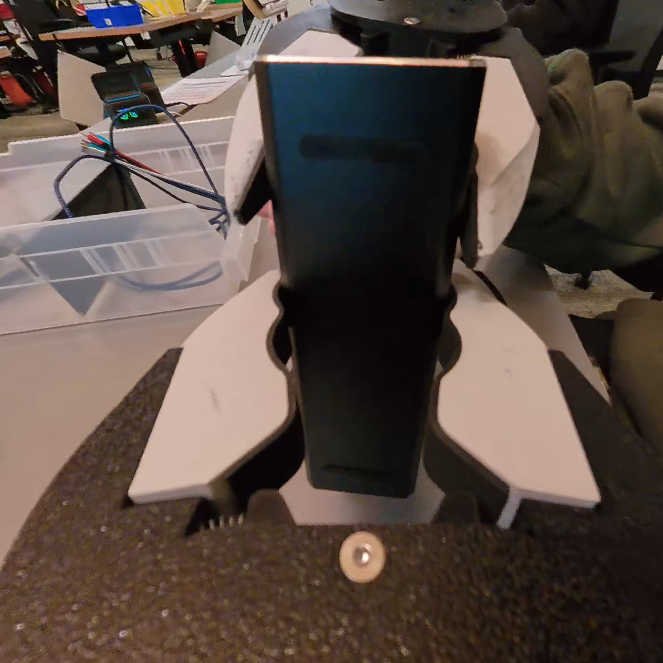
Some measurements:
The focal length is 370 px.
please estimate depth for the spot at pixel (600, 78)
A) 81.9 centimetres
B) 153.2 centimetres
A
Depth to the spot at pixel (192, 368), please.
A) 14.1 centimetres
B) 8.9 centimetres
B
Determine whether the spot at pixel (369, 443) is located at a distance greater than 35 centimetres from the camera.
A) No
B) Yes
A
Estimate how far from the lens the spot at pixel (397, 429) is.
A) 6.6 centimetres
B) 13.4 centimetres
B
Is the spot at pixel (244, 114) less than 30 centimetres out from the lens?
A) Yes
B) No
A
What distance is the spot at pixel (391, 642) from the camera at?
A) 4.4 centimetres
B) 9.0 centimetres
A
